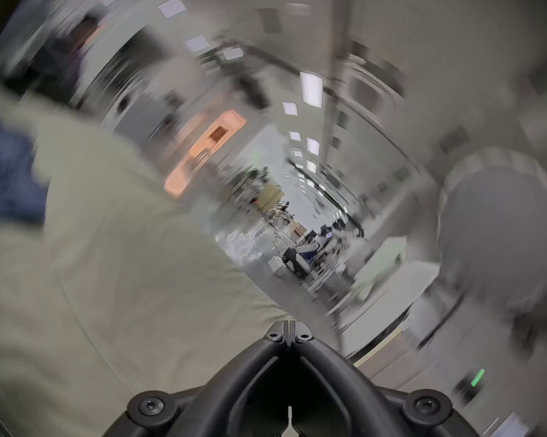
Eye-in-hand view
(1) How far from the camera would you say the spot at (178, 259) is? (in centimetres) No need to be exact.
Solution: about 59 cm
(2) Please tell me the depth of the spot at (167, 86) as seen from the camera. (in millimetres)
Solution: about 1933 mm
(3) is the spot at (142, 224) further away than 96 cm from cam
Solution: nope
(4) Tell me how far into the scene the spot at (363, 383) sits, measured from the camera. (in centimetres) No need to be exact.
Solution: about 5 cm
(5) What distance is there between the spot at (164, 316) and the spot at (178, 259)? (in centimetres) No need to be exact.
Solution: about 24 cm
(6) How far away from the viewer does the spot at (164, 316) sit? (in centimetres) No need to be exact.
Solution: about 37 cm
